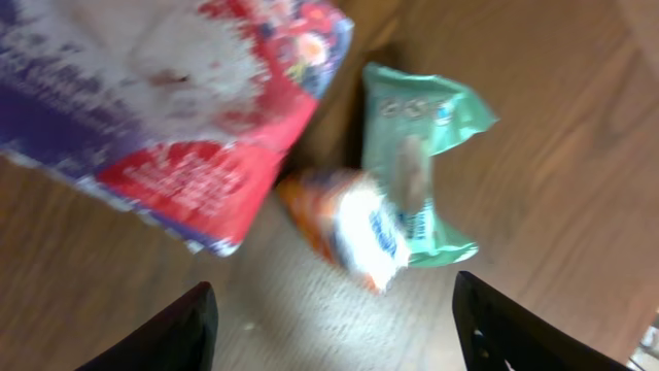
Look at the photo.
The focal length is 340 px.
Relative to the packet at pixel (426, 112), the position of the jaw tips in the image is lower.
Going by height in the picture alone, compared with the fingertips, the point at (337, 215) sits higher.
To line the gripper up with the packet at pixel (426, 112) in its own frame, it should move 5.1 centimeters to the right and 3.3 centimeters up.
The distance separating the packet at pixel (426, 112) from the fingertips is 11.8 centimeters.
